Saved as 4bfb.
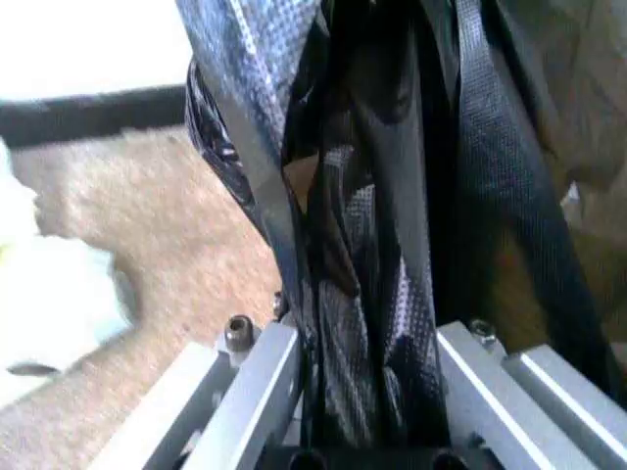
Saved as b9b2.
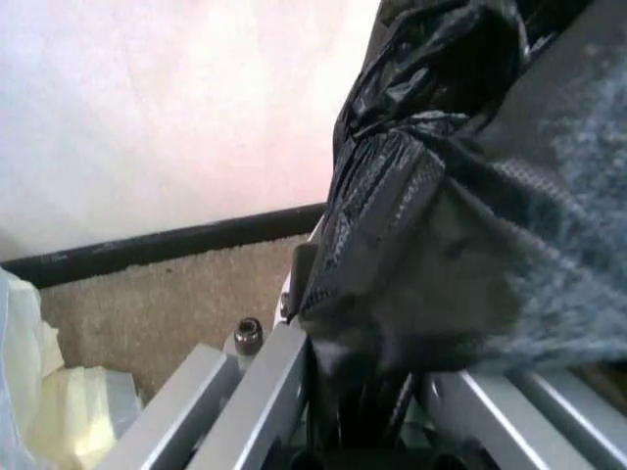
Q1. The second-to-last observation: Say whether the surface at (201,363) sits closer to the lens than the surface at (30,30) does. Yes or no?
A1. yes

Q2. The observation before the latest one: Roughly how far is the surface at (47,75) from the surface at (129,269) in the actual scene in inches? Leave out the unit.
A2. 7.7

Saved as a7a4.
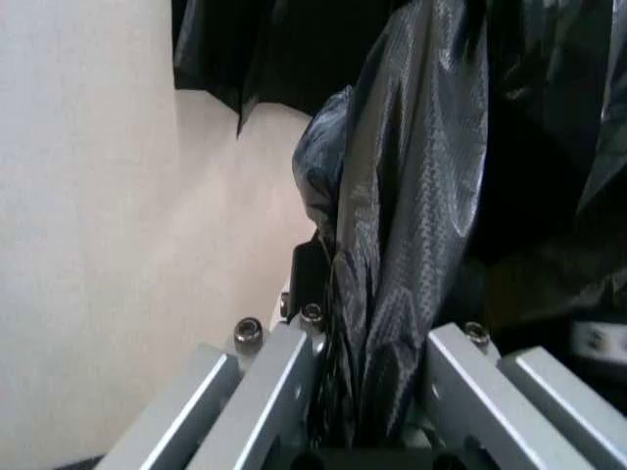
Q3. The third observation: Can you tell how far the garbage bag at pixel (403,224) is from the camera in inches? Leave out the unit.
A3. 3.4

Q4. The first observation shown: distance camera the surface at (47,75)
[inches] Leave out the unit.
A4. 14.1

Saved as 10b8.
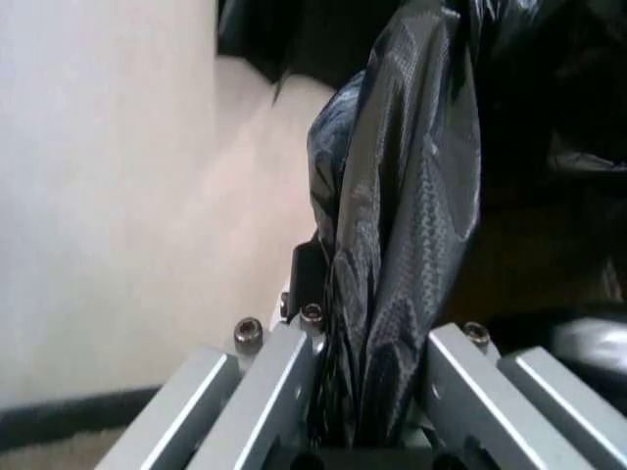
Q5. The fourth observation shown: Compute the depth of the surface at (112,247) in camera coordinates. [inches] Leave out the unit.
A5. 13.7

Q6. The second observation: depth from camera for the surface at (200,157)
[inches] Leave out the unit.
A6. 16.7

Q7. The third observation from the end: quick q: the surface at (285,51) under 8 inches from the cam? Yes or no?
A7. no

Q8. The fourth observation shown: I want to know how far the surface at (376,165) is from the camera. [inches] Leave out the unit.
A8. 3.7

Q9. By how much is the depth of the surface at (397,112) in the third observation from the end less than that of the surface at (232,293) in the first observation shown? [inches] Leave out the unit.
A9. 9.6

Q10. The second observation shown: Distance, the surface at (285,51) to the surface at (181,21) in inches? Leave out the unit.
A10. 4.4

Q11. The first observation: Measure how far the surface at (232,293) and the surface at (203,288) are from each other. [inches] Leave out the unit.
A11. 1.3

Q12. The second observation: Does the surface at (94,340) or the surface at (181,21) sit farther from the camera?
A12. surface at (94,340)

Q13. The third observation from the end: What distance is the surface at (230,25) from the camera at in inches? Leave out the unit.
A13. 13.0

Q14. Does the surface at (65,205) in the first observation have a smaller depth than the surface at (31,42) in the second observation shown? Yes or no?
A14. no

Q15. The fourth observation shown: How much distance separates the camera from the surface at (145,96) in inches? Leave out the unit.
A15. 11.8

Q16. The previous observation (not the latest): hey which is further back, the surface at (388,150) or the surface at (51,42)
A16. surface at (51,42)

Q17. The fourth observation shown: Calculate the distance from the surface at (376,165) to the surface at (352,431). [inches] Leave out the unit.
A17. 2.2

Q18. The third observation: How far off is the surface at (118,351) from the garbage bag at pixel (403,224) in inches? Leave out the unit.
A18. 14.8

